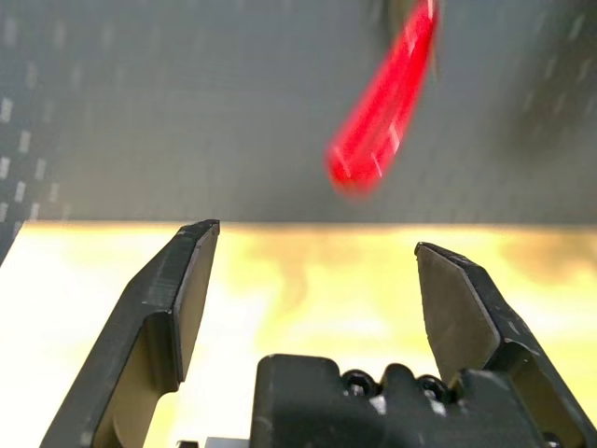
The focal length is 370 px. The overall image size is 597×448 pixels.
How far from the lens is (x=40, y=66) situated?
0.192 m

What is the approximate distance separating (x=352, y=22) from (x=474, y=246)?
20.8 cm

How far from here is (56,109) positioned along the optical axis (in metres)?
0.210

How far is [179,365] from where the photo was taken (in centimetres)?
8.5

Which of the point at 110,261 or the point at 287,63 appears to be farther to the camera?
the point at 110,261

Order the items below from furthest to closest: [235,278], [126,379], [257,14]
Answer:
[235,278] > [257,14] > [126,379]

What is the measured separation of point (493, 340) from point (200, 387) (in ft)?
0.667

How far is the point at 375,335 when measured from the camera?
25.9cm

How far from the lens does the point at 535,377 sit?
0.238 ft

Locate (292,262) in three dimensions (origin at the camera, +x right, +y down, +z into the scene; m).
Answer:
(-0.005, 0.029, 0.297)

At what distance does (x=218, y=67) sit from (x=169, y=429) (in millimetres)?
211

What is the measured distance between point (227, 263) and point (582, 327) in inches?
10.42

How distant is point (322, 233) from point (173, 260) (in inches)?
8.89

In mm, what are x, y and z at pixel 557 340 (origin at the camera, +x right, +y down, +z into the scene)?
(181, 79, 256)

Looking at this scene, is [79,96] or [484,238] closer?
[79,96]

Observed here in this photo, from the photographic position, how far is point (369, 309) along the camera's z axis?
27.3cm

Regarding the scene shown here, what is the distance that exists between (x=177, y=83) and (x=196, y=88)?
0.033ft

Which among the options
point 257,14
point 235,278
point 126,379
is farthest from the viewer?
point 235,278

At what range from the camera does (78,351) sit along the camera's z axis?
9.85 inches

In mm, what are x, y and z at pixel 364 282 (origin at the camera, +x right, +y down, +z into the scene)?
(51, 43, 287)

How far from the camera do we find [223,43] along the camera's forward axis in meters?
0.192

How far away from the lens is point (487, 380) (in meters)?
0.066

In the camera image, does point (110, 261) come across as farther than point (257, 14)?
Yes
